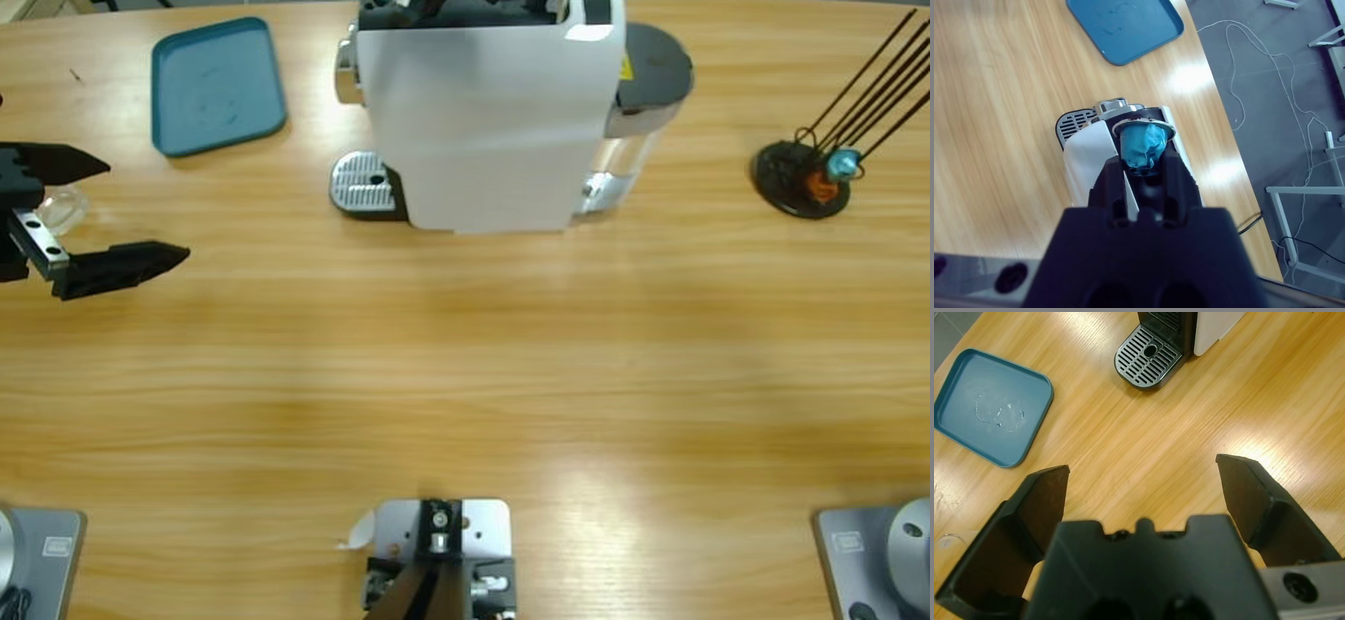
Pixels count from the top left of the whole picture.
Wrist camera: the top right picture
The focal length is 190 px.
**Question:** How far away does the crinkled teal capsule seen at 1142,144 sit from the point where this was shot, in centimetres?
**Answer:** 10.0 cm.

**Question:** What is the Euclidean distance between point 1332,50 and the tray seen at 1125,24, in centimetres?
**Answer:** 352.7 cm.

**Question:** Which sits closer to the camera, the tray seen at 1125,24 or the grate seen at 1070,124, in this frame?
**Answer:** The grate.

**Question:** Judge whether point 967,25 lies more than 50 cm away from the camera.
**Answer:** No.

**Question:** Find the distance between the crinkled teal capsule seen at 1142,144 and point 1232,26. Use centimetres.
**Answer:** 220.6 cm.

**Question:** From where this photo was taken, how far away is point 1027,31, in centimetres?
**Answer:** 31.7 cm.

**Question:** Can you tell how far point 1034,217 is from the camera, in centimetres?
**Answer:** 29.1 cm.

